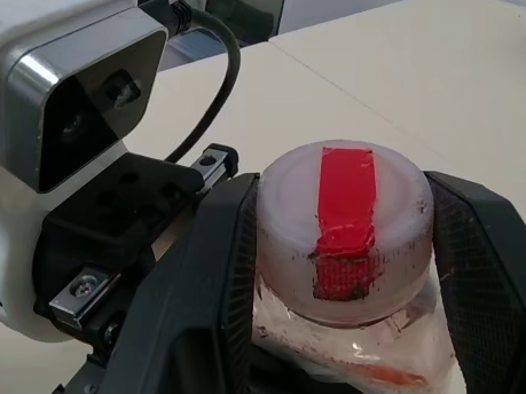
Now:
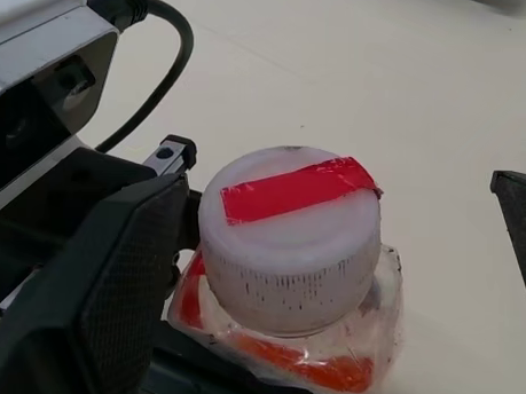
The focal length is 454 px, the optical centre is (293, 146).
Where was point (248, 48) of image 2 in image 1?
[372, 108]
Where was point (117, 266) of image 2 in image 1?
on the gripper
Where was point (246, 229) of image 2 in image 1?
moved
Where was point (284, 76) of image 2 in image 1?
[406, 141]
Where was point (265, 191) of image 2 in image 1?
moved
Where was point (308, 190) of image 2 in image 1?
moved
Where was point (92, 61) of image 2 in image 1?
moved
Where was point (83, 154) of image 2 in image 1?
moved
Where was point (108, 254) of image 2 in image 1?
on the gripper
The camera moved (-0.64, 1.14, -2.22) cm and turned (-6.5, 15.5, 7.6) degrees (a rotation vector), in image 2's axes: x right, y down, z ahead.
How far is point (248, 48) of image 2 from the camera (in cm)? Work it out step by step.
Same point in image 1: (372, 108)
Lens distortion: small
Corrected for the turn = (372, 108) rotated by (6.5, -15.5, -7.6) degrees = (240, 54)
Shift in x = 240 - 248 = -8 px, too small to triangulate
Estimated depth: about 51.4 cm
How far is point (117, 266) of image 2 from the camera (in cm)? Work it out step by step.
Same point in image 1: it moves with the camera, so can't triangulate
Estimated depth: about 6.7 cm
